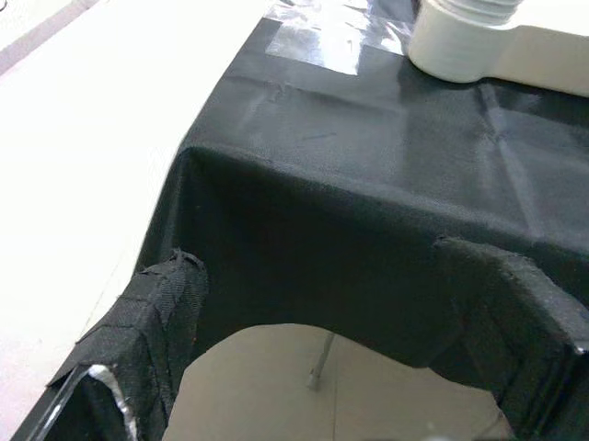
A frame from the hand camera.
[request] Farther one, point 499,125 or point 272,162?
[reply] I'd go with point 499,125.
[request] How much distance separates the camera from point 313,95?
[reply] The depth is 25.1 cm.
[request] Please estimate how far point 499,125 lies from point 377,159.
[reply] It comes to 10.6 cm.
[request] Where along the depth axis is point 482,232, counting from the camera?
[reply] Point 482,232 sits about 19.7 cm away.
[request] What's the distance to point 359,166 from the camera position?
[reply] It's 21.2 cm away.
